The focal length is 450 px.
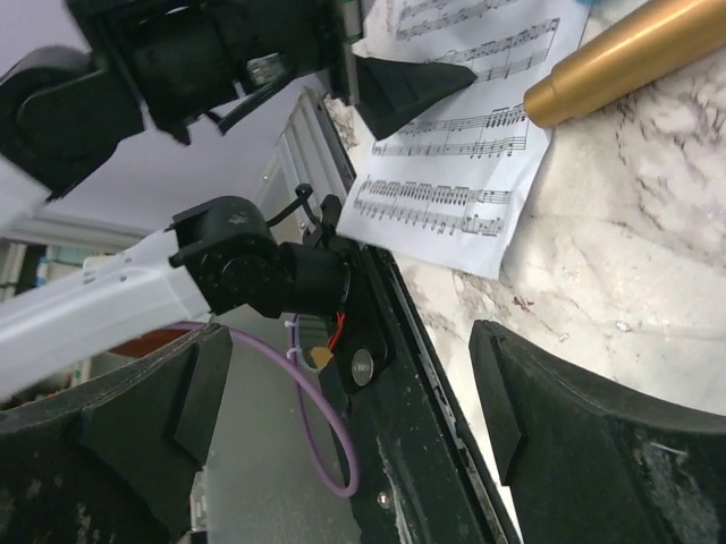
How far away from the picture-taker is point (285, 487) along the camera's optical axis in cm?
46.2

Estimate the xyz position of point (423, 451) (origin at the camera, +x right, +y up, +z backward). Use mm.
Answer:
(40, -123, -308)

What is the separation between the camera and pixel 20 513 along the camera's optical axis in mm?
63

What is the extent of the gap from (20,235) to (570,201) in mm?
642

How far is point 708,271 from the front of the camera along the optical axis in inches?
7.26

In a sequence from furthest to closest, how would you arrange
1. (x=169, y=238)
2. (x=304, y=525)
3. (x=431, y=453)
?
(x=304, y=525) > (x=169, y=238) > (x=431, y=453)

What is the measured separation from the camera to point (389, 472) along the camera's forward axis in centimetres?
33.0

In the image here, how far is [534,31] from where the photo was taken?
0.910 ft

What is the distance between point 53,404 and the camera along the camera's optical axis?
8.3 cm

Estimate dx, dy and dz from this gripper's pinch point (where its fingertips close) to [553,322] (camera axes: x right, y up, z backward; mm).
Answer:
(107, -6, -92)

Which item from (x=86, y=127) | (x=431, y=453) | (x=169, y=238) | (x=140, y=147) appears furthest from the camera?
(x=140, y=147)

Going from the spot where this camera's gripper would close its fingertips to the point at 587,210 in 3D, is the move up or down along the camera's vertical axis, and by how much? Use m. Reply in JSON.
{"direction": "up", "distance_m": 0.054}

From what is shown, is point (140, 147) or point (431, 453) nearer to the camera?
point (431, 453)

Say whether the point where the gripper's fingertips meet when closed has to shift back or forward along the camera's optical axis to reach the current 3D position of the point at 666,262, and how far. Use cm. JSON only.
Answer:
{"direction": "forward", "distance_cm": 4.9}

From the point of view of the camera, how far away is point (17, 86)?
0.709ft

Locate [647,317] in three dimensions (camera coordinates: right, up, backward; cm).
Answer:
(12.9, -2.0, -20.2)

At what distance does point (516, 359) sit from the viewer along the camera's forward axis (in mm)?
106

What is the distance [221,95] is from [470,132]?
0.549 feet

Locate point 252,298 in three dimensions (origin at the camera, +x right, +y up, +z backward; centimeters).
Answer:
(-8.7, -1.8, -34.0)

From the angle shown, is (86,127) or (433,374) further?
(433,374)

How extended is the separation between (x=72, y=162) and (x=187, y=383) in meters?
0.194

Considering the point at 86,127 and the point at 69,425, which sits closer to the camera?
the point at 69,425

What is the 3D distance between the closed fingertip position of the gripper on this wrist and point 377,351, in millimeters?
213

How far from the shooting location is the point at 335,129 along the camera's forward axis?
19.30 inches

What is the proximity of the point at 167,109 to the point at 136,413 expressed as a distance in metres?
0.214

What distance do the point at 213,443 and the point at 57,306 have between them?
44.4 centimetres

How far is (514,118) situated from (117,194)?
1.771 ft
